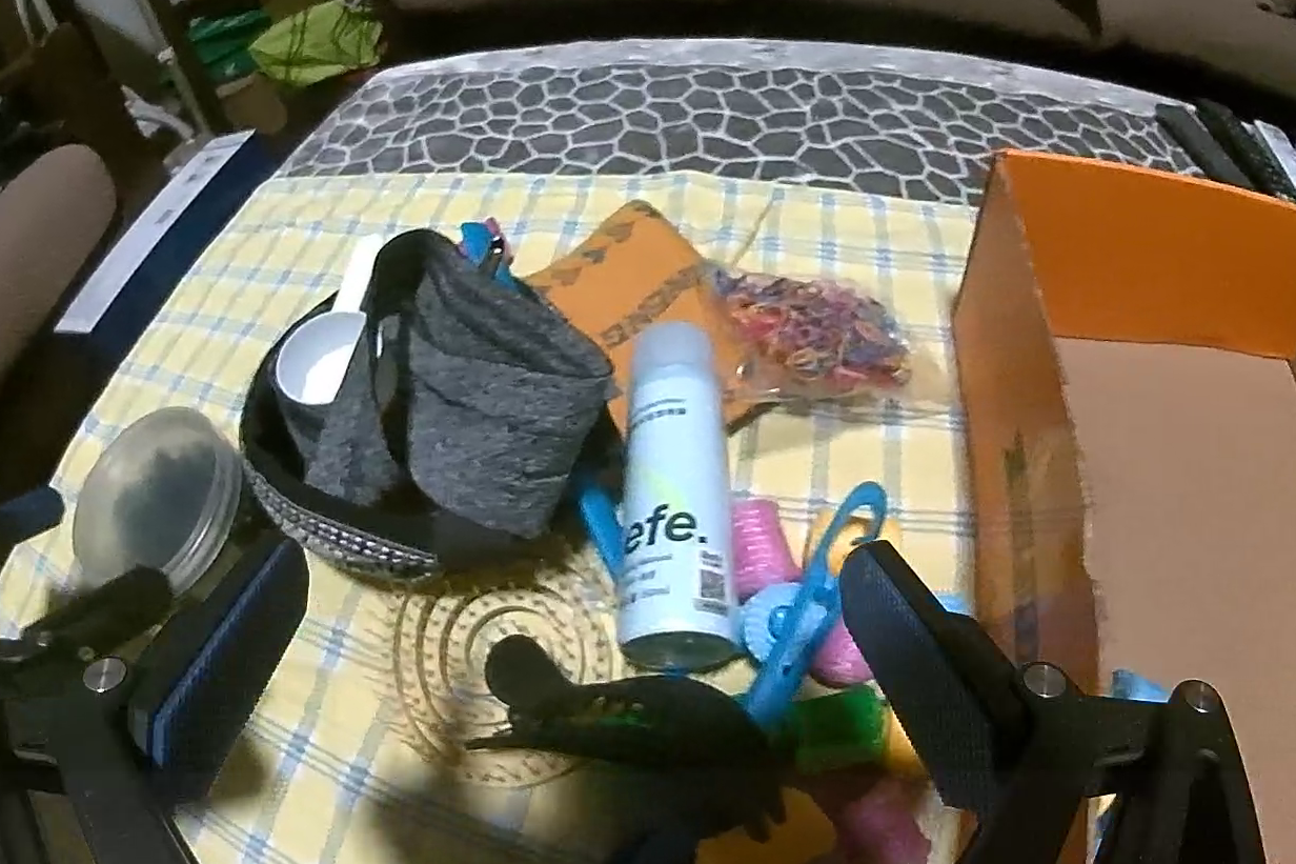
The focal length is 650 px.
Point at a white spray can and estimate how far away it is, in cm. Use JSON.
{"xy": [674, 575], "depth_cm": 16.6}
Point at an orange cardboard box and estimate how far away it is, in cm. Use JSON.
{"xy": [1118, 485], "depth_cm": 19.1}
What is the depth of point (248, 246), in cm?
39.9
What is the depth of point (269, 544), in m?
0.097
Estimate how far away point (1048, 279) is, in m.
0.223
